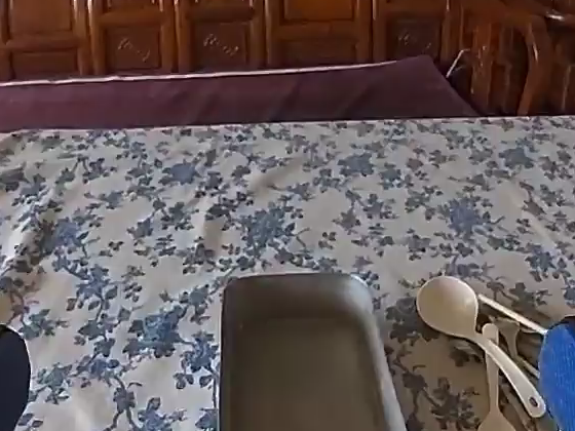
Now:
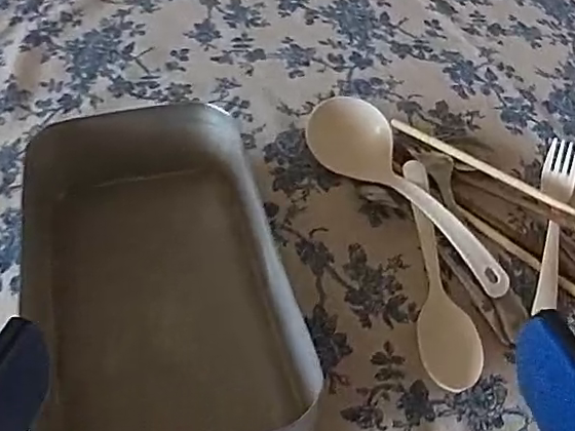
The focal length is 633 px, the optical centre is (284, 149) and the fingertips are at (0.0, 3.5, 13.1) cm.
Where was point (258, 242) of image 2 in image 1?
[376, 367]
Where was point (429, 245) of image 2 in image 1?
[494, 381]
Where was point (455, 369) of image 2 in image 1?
out of view
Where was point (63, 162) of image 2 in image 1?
[245, 306]
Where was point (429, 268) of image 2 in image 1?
[492, 396]
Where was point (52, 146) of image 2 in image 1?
[239, 294]
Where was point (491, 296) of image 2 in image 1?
[532, 416]
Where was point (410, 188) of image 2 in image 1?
[486, 342]
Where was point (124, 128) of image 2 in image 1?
[288, 287]
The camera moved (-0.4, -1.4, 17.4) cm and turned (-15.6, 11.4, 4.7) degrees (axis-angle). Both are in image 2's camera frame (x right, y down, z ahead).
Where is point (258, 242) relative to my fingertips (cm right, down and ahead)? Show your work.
Match in image 1: (376, 367)
Lens distortion: too large to triangulate
Depth ~ 34.1 cm
Right of the camera = (x - centre x) * depth / focal length = (258 - 284) * 34.1 / 633 = -1.4 cm
Down from the camera = (y - centre y) * depth / focal length = (242 - 149) * 34.1 / 633 = 5.0 cm
From the fingertips = (right, down, depth) - fingertips = (-1.4, 5.0, 34.1) - (0.0, 3.5, 13.1) = (-1.4, 1.5, 21.0) cm
Between the fingers? no
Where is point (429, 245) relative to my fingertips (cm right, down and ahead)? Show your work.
Match in image 1: (494, 381)
Lens distortion: too large to triangulate
Depth ~ 35.4 cm
Right of the camera ~ 8.3 cm
Down from the camera ~ 5.5 cm
From the fingertips = (right, down, depth) - fingertips = (8.3, 5.5, 35.4) - (0.0, 3.5, 13.1) = (8.3, 2.0, 22.3) cm
Between the fingers? no
